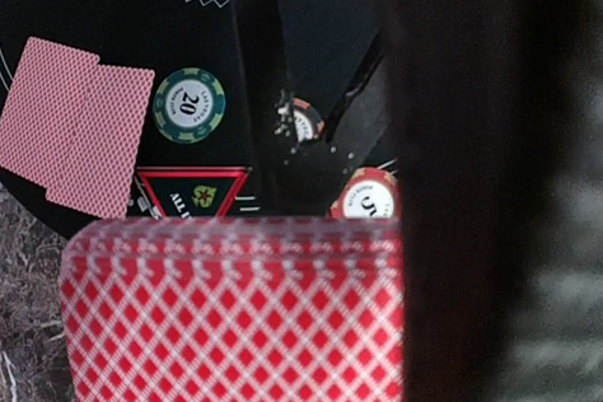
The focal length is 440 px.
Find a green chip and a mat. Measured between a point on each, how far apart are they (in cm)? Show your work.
Green chip: at (190, 104), depth ≈ 23.4 cm
Mat: at (65, 17), depth ≈ 25.4 cm
Gap across the image ≈ 11.0 cm
Depth gap = 25.4 − 23.4 = 2.0 cm
Distance = √(gap across the image² + depth gap²) = √(11.0² + 2.0²) = 11.2 cm
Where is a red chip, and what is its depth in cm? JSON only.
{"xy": [368, 197], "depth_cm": 22.0}
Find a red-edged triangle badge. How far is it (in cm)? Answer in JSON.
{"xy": [192, 192], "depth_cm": 23.7}
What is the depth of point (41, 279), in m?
0.250
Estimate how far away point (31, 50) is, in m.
0.254
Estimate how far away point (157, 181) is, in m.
0.239
